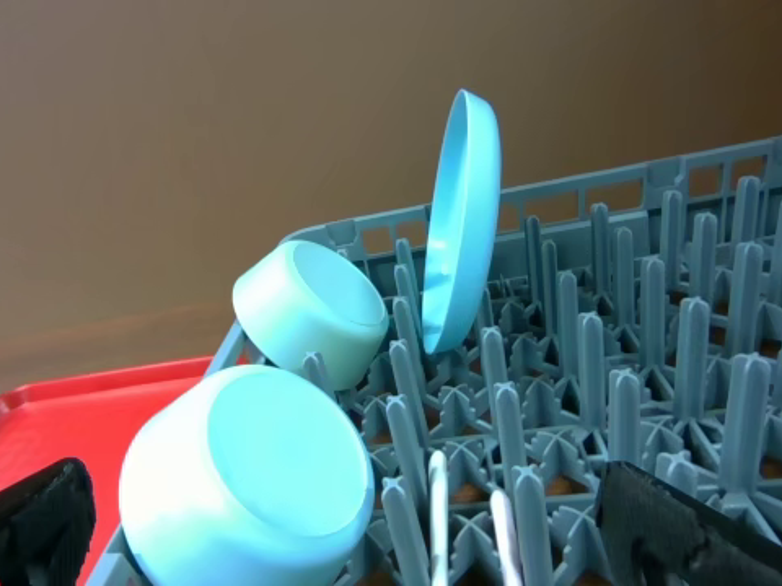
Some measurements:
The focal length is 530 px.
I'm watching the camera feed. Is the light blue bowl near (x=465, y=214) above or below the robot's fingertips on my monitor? above
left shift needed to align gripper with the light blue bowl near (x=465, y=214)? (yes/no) no
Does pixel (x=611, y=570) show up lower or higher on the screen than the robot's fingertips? lower
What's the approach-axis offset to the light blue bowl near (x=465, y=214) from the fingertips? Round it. 8 in
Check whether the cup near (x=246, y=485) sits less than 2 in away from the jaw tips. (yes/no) no
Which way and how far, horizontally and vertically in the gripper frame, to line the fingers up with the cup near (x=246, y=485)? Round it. left by 2 in; down by 3 in
